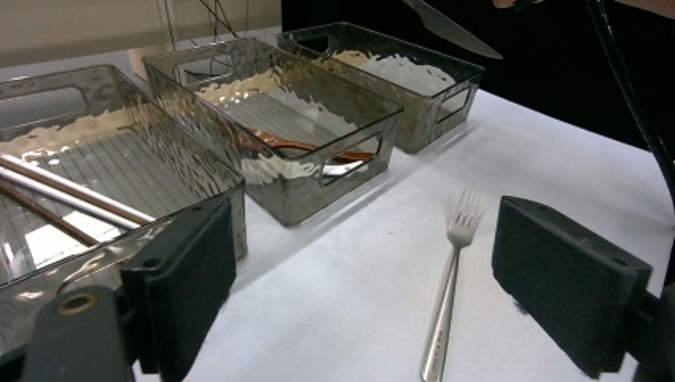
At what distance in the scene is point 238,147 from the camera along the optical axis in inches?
12.07

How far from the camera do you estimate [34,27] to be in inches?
46.19

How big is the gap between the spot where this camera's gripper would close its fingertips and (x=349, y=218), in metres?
0.215

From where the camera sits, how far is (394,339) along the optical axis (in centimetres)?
24.0

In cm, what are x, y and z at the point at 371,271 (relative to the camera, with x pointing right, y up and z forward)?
(2.8, -6.6, 28.3)

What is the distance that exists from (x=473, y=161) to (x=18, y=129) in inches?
19.43

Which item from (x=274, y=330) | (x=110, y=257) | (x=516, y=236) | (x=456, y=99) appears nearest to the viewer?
(x=516, y=236)

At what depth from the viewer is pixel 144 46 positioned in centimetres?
143.7

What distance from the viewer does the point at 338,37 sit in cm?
58.6

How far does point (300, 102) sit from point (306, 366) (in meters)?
0.334

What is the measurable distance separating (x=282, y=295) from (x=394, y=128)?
0.634 ft

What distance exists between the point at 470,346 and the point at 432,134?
0.262 meters

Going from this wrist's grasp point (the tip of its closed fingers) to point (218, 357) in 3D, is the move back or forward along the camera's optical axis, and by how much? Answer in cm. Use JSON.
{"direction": "forward", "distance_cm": 10.5}

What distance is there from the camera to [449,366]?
229mm

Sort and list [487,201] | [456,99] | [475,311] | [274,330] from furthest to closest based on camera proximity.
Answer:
[456,99] > [487,201] > [475,311] > [274,330]

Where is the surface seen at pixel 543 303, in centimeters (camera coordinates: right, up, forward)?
(4.9, -2.6, 8.1)

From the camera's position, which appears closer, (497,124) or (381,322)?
(381,322)

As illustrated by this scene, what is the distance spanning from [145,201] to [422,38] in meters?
1.067

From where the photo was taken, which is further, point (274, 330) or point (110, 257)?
point (274, 330)

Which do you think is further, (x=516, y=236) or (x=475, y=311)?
(x=475, y=311)

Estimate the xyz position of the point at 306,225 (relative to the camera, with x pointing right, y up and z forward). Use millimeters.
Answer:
(-28, -31, 315)

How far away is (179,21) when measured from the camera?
4.866 feet

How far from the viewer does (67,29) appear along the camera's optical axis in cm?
123.5

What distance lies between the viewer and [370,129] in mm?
316

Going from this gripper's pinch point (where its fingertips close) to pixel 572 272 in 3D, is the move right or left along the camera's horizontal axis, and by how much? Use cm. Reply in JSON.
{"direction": "right", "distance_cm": 4.0}

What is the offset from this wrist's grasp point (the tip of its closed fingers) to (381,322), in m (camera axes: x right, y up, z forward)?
(0.022, -0.087, 0.135)

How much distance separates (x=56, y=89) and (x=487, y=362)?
1.478ft
